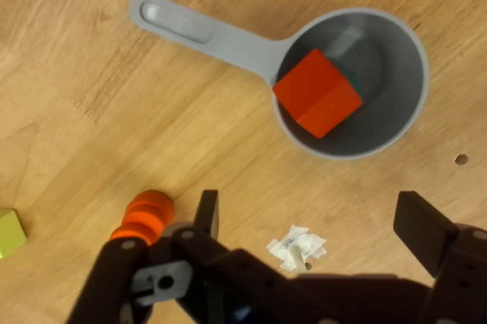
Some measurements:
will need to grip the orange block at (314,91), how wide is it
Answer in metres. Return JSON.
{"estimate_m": 0.041}
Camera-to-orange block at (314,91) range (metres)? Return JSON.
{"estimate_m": 0.171}
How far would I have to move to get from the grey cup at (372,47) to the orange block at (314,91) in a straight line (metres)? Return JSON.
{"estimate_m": 0.088}
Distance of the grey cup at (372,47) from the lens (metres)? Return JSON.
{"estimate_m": 0.228}
